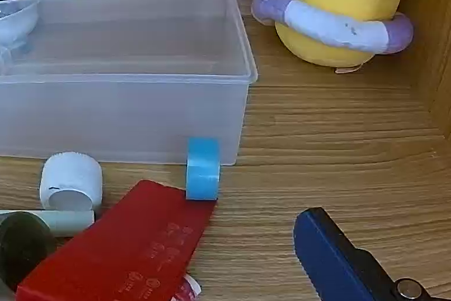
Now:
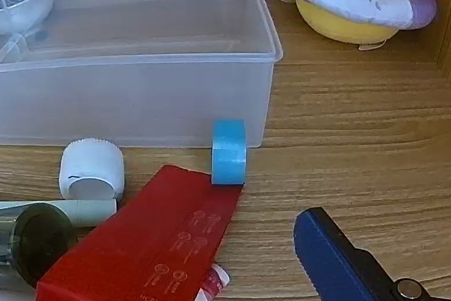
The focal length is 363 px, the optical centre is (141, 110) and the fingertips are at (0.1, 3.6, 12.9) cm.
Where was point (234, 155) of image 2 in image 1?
[207, 172]
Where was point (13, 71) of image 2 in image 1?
out of view
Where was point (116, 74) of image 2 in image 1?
[96, 91]
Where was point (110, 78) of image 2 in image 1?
[90, 95]
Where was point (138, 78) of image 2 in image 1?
[118, 95]
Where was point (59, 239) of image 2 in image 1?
[38, 247]
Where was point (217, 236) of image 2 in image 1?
[190, 248]
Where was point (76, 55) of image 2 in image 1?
[59, 71]
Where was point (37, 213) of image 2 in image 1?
[17, 221]
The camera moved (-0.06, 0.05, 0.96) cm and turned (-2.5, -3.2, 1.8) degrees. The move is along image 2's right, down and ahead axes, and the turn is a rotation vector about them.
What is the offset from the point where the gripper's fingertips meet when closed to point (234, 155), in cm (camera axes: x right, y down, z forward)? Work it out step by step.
In image 1: (207, 172)
Lens distortion: small
Without the rotation = (207, 172) rotated by (2.5, 3.2, -1.8) degrees = (229, 154)
Parallax in x = 229 - 234 = -5 px, too small to triangulate
Depth by eye: about 18.9 cm
Right of the camera = (x - centre x) * depth / focal length = (234 - 141) * 18.9 / 363 = 4.8 cm
Down from the camera = (y - centre y) * depth / focal length = (155 - 110) * 18.9 / 363 = 2.3 cm
From the fingertips = (right, down, depth) - fingertips = (4.8, 2.3, 18.9) - (0.1, 3.6, 12.9) = (4.7, -1.3, 6.0) cm
If I closed now, would that point be between the fingertips? no
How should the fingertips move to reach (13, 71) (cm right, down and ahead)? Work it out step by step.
In image 1: out of view, so can't triangulate
Depth by eye: about 21.2 cm
Right of the camera: about -7.9 cm
Down from the camera: about -2.4 cm
From the fingertips = (right, down, depth) - fingertips = (-7.9, -2.4, 21.2) - (0.1, 3.6, 12.9) = (-8.0, -6.0, 8.3) cm
If I closed now, would that point be between the fingertips? no
